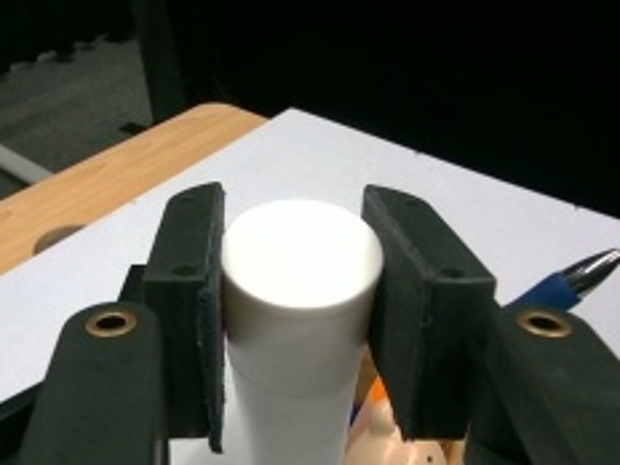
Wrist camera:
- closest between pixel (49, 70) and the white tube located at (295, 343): The white tube located at (295, 343).
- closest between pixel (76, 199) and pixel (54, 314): Pixel (54, 314).
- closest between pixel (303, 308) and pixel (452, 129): Pixel (303, 308).
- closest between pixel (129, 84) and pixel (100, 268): Pixel (100, 268).
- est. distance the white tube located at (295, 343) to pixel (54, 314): 26.8 cm.
